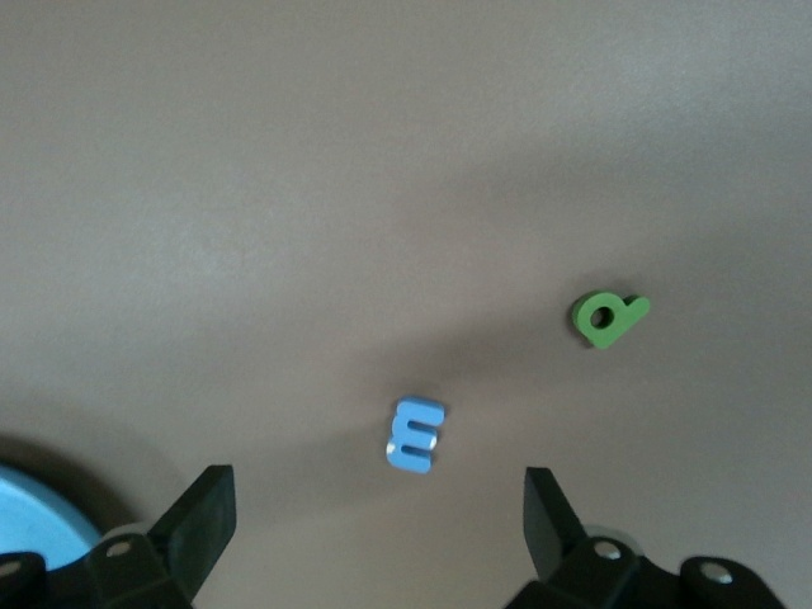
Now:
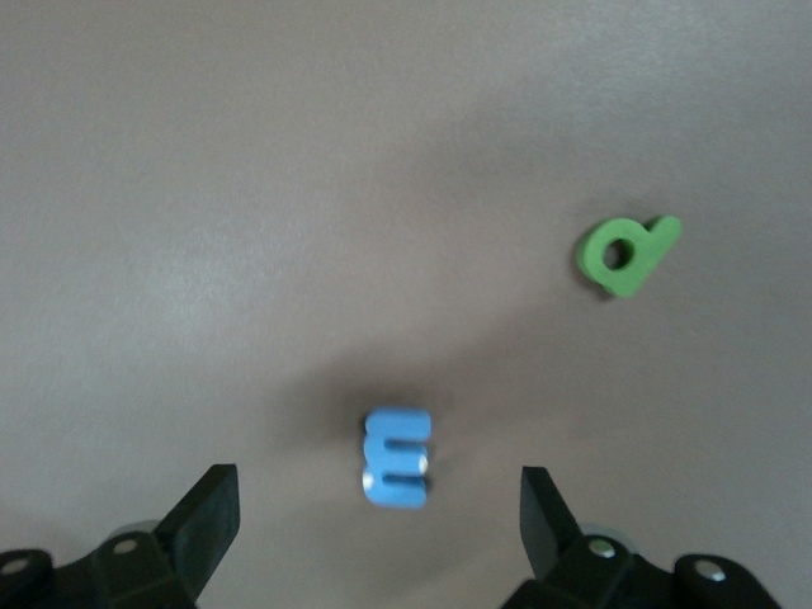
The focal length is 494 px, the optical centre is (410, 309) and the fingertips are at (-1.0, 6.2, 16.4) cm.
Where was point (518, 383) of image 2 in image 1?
[513, 396]
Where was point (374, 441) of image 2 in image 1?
[400, 420]
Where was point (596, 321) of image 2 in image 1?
[578, 362]
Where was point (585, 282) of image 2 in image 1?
[575, 333]
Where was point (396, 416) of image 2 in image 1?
[419, 405]
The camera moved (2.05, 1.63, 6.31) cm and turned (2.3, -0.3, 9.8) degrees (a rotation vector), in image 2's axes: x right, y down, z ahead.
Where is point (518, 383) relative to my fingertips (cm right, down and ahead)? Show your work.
Same point in image 1: (513, 396)
Lens distortion: small, but the parallax is too slight for a reliable depth
Depth by eye ≈ 18.5 cm
Right of the camera = (x - centre x) × depth / focal length = (518 - 410) × 18.5 / 494 = 4.0 cm
Down from the camera = (y - centre y) × depth / focal length = (383 - 309) × 18.5 / 494 = 2.8 cm
From the fingertips = (right, down, depth) - fingertips = (4.0, 2.8, 18.5) - (-1.0, 6.2, 16.4) = (5.0, -3.4, 2.1) cm
Between the fingers? no
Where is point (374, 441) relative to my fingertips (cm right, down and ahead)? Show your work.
Same point in image 1: (400, 420)
Lens distortion: small
With the camera's turn undone = (400, 420) rotated by (-2.3, 0.3, -9.8) degrees = (423, 441)
Disparity in x = 423 - 374 = 49 px
Pixels from centre = 423 - 410 = 13 px
Depth = (focal length × move right - pixels from centre × move ahead) / disparity = (494 × 2.05 - 13 × 6.31) / 49 = (1012.7 - 82.03) / 49 = 930.67 / 49 = 19.0 cm
Right of the camera = (x - centre x) × depth / focal length = (374 - 410) × 19.0 / 494 = -1.4 cm
Down from the camera = (y - centre y) × depth / focal length = (441 - 309) × 19.0 / 494 = 5.1 cm
From the fingertips = (right, down, depth) - fingertips = (-1.4, 5.1, 19.0) - (-1.0, 6.2, 16.4) = (-0.4, -1.1, 2.6) cm
Between the fingers? no
